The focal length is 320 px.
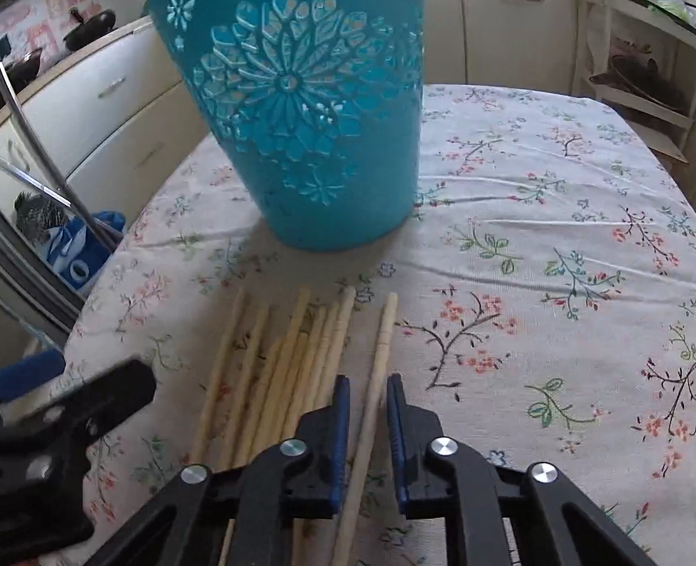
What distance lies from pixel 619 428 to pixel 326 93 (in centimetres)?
17.9

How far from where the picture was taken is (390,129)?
0.133m

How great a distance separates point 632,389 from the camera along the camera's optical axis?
0.095 m

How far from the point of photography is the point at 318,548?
0.295 ft

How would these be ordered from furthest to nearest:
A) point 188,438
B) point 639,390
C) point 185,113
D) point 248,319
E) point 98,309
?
point 185,113 → point 98,309 → point 248,319 → point 188,438 → point 639,390

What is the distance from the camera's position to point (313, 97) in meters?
0.108

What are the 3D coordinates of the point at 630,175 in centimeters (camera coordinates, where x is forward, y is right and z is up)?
(17.5, 22.4, 9.4)

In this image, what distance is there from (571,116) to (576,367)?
10.82 inches

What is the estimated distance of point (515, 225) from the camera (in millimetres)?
167

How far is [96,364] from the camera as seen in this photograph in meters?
0.166

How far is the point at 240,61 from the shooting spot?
0.092 metres

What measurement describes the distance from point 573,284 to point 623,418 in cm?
7.3

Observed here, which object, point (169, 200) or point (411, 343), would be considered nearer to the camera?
point (411, 343)

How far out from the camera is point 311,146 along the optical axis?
0.415ft

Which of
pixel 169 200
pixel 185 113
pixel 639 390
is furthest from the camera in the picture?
pixel 185 113

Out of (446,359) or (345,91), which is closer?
(345,91)

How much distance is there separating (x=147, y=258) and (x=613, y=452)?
314mm

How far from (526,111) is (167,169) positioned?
4.374 feet

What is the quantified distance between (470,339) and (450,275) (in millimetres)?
37

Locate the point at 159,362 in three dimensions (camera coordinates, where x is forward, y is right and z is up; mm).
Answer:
(158, -109, -43)

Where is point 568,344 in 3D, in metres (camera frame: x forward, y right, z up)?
(0.118, 0.099, -0.026)

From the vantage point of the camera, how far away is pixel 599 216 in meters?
0.158

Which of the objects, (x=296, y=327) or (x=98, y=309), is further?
(x=98, y=309)
